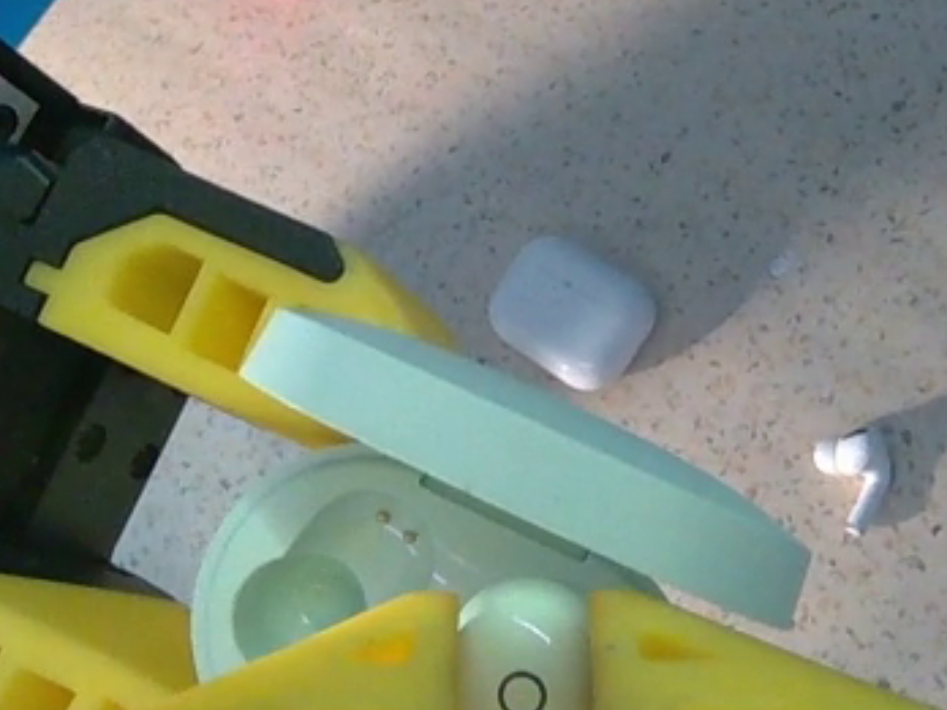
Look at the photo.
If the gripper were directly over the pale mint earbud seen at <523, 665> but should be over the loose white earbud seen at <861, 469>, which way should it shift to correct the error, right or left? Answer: Right.
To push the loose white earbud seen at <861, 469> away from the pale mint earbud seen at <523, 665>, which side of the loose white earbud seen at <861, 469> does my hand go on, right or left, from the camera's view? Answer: Left.
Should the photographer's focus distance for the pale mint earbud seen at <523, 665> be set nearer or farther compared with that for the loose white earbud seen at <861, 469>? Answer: Nearer.
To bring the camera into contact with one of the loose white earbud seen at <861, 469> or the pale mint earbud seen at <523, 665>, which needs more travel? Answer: The loose white earbud.
